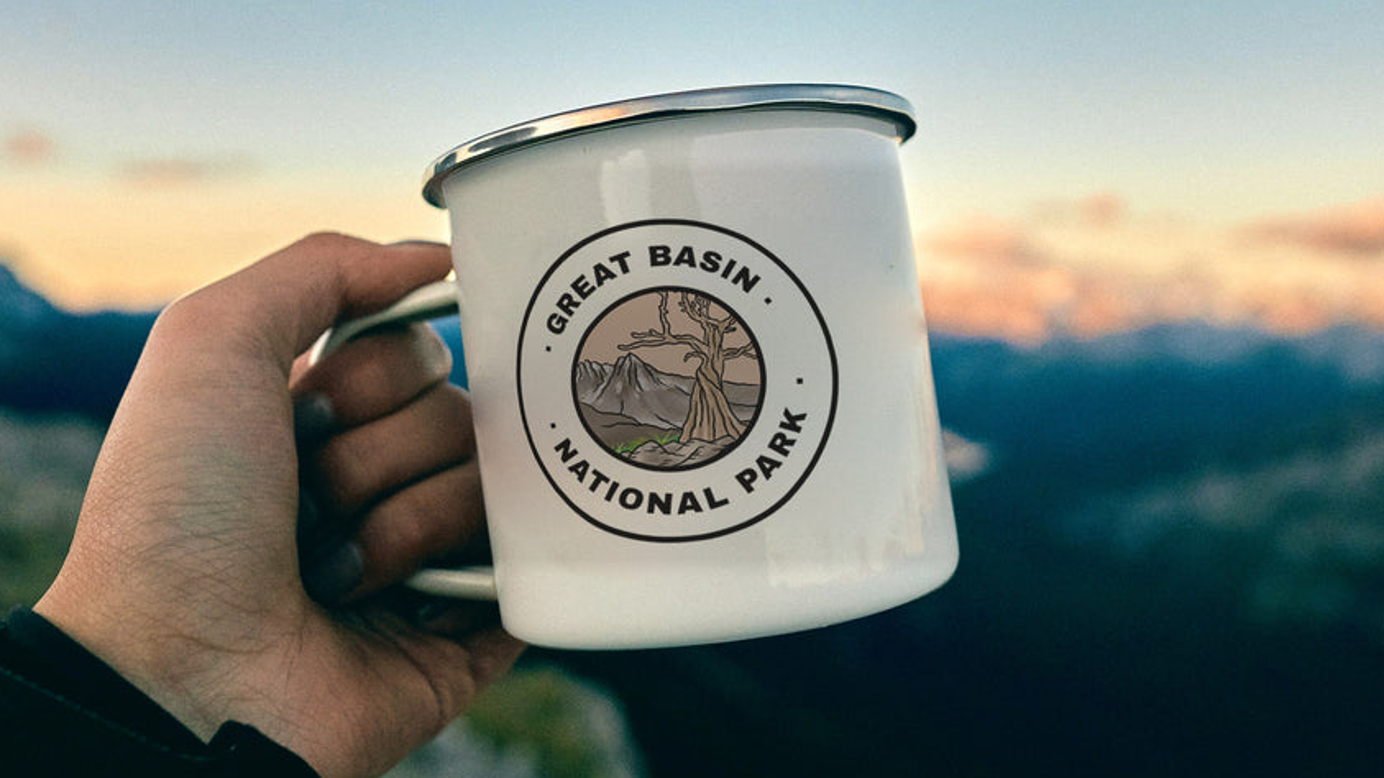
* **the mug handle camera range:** 25 cm
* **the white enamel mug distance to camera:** 19 cm
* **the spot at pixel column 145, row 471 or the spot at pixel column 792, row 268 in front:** The spot at pixel column 792, row 268
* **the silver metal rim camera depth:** 19 cm
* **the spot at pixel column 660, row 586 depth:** 19 cm
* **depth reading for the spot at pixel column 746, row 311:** 19 cm
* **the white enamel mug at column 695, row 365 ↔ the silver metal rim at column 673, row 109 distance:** 4 cm
